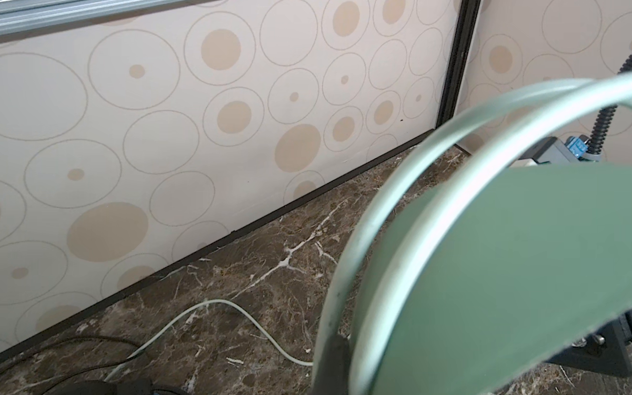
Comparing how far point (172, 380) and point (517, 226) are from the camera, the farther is point (172, 380).
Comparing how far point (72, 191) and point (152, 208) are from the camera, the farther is point (152, 208).
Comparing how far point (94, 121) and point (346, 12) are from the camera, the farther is point (346, 12).
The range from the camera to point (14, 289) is 56.9 cm.
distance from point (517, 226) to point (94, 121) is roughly 53.7 cm
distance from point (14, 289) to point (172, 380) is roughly 25.4 cm
